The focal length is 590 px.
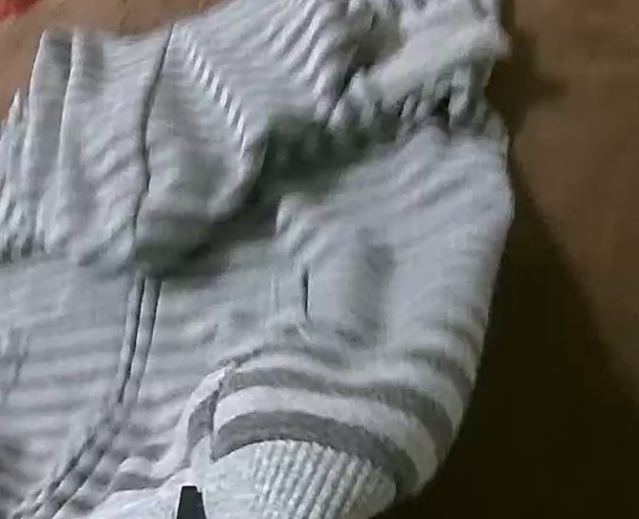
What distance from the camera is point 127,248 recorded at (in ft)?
1.002

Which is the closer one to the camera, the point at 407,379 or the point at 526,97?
the point at 407,379

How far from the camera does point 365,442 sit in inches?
5.33

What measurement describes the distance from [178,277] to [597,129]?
0.861ft

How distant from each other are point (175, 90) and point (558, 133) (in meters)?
0.246

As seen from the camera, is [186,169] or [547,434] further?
[186,169]

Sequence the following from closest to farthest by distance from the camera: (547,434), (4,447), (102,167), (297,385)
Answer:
(297,385), (547,434), (4,447), (102,167)

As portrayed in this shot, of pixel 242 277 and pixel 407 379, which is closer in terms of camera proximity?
pixel 407 379

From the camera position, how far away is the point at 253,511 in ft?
0.345

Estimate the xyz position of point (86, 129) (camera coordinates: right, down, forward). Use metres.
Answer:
(-0.152, -0.091, 0.369)

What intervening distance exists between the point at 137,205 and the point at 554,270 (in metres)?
0.219

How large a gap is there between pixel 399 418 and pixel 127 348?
7.98 inches

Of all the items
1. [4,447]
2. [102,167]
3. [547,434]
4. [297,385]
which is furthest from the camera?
[102,167]

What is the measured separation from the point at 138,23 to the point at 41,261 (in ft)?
1.050

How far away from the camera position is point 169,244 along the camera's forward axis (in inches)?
12.29

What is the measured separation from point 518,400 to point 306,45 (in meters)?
0.239

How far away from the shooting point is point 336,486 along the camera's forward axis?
11.4cm

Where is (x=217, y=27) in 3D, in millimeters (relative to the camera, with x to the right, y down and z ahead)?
(-71, -178, 419)

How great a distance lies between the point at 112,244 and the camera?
0.310m

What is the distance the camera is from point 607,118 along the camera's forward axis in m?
0.324

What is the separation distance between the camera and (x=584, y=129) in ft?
1.062

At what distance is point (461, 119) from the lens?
1.042 ft

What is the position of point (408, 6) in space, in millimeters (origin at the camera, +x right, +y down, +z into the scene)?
(67, -179, 387)
